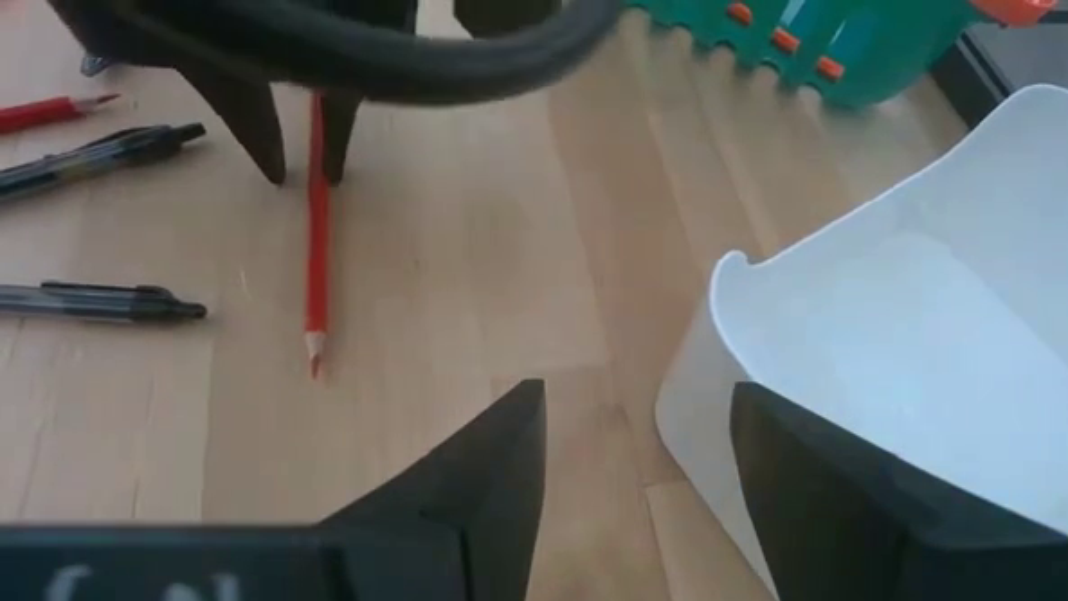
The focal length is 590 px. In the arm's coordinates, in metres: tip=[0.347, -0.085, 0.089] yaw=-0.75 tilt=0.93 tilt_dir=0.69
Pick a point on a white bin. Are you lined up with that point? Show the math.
White bin: pixel (946, 322)
Spot straight below the gripper: (553, 536)
Error right in the image ~ 0.174 m
Error up in the image ~ 0.096 m
Image right, in the arm's axes = (cos(yaw), sin(yaw)) = (cos(-0.75), sin(-0.75)) = (0.732, -0.682)
Image up, in the arm's axes = (-sin(yaw), cos(yaw)) = (0.682, 0.732)
Move = error right * image right + error up * image up = 0.174 * (0.732, -0.682) + 0.096 * (0.682, 0.732) = (0.193, -0.048) m
New position = tip + move = (0.347, -0.085) + (0.193, -0.048) = (0.540, -0.133) m
Distance to move = sqrt(0.193**2 + (-0.048)**2) = 0.199 m
Lined up (within 0.02 m)? 0.199 >= 0.02, so no
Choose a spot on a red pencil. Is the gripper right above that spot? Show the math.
Red pencil: pixel (62, 108)
Spot straight below the gripper: (553, 536)
Error right in the image ~ -0.204 m
Error up in the image ~ 0.152 m
Image right, in the arm's axes = (cos(yaw), sin(yaw)) = (cos(-0.75), sin(-0.75)) = (0.732, -0.682)
Image up, in the arm's axes = (-sin(yaw), cos(yaw)) = (0.682, 0.732)
Move = error right * image right + error up * image up = -0.204 * (0.732, -0.682) + 0.152 * (0.682, 0.732) = (-0.046, 0.250) m
New position = tip + move = (0.347, -0.085) + (-0.046, 0.250) = (0.301, 0.165) m
Distance to move = sqrt((-0.046)**2 + 0.250**2) = 0.254 m
Lined up (within 0.02 m)? 0.254 >= 0.02, so no
